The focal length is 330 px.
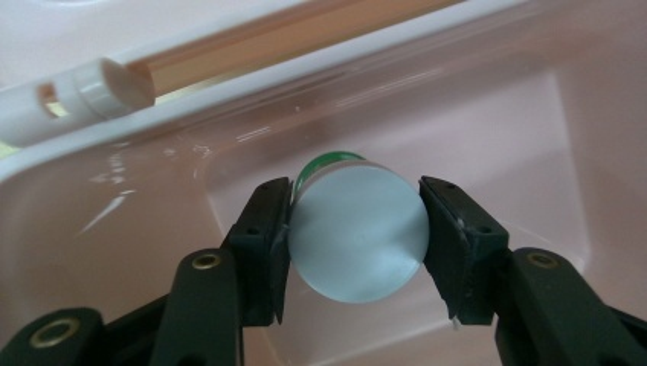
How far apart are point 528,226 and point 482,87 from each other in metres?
0.088

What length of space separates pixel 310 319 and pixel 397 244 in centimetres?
12.8

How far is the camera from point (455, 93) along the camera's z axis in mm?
180

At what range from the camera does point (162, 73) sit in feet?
0.547

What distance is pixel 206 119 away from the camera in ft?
0.559

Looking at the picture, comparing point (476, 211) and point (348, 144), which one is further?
point (348, 144)

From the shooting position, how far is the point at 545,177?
192 millimetres

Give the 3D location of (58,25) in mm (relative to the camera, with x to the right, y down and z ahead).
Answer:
(-129, -77, 161)

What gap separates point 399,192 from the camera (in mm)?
91

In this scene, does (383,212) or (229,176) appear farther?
(229,176)

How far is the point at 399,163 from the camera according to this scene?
0.607 ft

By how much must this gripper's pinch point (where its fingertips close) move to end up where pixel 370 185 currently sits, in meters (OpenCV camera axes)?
(0.002, -0.006, -0.022)

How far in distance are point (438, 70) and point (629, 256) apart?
0.481 feet

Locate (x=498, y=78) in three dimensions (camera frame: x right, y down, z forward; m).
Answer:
(0.096, -0.057, 0.180)

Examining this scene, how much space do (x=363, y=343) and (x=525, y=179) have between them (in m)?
0.138

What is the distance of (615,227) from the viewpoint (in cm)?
18.3

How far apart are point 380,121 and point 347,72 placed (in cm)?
3.2

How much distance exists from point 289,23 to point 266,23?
1.1 cm

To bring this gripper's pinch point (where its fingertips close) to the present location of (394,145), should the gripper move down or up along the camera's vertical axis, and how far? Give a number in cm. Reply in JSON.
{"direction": "up", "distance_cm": 2.7}

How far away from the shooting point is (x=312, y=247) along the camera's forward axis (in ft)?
0.301

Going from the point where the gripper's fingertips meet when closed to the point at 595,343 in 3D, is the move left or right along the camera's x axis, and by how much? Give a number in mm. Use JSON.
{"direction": "right", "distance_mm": 31}

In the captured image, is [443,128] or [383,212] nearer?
[383,212]

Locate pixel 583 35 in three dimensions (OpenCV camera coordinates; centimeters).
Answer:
(13.6, -7.6, 17.0)

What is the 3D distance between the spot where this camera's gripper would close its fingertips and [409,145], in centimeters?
8.5

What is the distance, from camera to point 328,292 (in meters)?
0.094
